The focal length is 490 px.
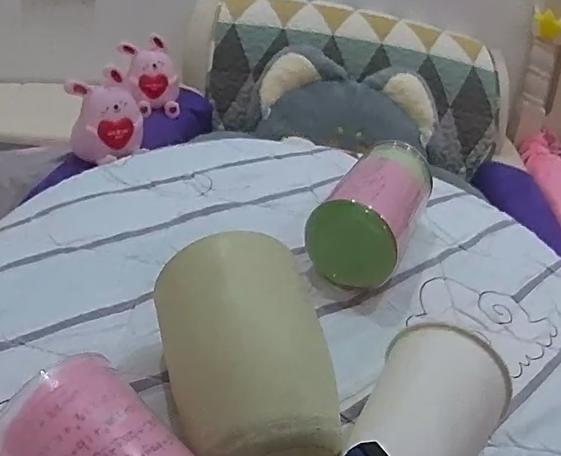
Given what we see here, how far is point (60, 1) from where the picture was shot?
1221mm

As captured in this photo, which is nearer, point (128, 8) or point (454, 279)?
point (454, 279)

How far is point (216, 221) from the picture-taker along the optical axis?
37.7 centimetres

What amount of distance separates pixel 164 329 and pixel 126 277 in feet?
0.336

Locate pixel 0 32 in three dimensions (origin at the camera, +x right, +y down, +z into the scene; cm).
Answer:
(-81.8, -65.6, 128.2)

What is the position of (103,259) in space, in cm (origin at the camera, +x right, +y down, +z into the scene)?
(-11.9, 2.1, 31.7)

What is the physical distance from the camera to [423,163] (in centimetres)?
39.8

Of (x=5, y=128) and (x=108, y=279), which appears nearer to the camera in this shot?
(x=108, y=279)

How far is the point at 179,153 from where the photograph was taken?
0.465m

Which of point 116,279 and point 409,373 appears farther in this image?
point 116,279

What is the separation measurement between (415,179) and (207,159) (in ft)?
0.652

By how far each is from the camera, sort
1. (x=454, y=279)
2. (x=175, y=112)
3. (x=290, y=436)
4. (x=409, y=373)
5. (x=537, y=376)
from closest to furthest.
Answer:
(x=290, y=436) < (x=409, y=373) < (x=537, y=376) < (x=454, y=279) < (x=175, y=112)

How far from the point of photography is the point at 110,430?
156mm

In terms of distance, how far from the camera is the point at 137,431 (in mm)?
160

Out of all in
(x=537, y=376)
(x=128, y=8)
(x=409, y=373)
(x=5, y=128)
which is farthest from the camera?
(x=128, y=8)

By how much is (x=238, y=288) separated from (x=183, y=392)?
0.051 m

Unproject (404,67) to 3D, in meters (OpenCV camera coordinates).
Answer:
(0.291, -0.354, 1.033)

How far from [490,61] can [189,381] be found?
112.4cm

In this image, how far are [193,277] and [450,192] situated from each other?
360 millimetres

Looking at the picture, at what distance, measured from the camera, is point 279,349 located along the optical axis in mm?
197

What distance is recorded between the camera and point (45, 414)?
15.0 centimetres

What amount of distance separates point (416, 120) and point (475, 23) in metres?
0.414

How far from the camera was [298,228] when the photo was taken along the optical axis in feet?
1.278
